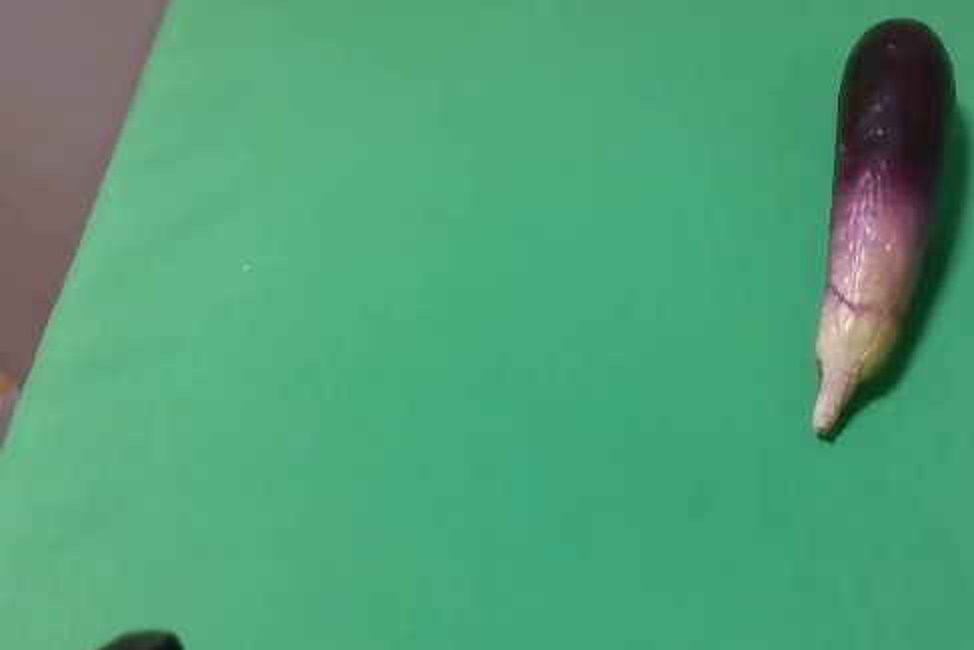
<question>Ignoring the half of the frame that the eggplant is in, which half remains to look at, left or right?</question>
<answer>Left.</answer>
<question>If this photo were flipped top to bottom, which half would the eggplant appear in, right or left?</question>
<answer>Right.</answer>
